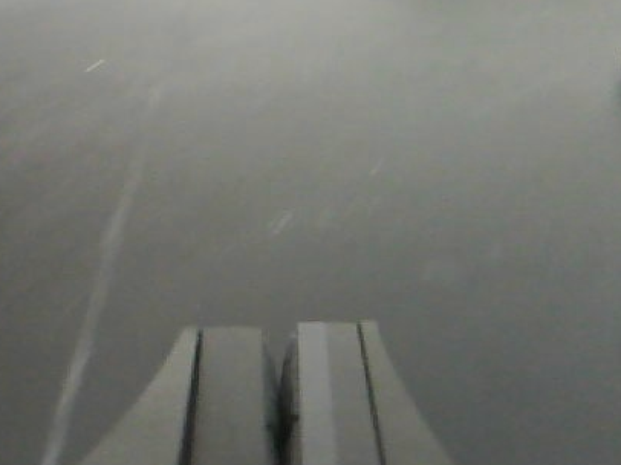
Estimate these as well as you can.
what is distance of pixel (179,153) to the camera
It's about 16.4 in away.

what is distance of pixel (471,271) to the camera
It's about 12.6 in away.

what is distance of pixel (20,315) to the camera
It's about 12.9 in away.

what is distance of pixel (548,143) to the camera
It's about 15.1 in away.

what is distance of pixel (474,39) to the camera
It's about 18.9 in away.

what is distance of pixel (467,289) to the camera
It's about 12.3 in away.

